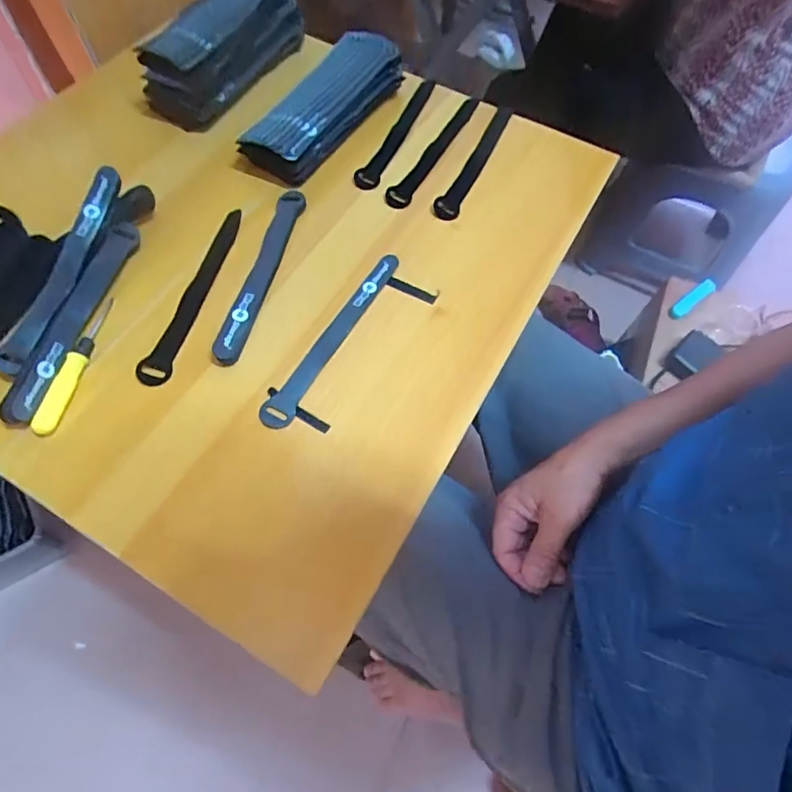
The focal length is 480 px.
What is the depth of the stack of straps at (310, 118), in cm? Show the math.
Edges: (262, 169), (391, 41)
Actual size ≈ 19.6 cm
Size in the image = √((391 − 262)² + (169 − 41)²) = 182 px
Depth = focal length × actual size ÷ size in the image = 480 × 19.6 ÷ 182 = 51.7 cm
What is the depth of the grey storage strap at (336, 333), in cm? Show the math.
Edges: (398, 261), (262, 424)
Actual size ≈ 18.7 cm
Size in the image = √((398 − 262)² + (424 − 261)²) = 212 px
Depth = focal length × actual size ÷ size in the image = 480 × 18.7 ÷ 212 = 42.3 cm
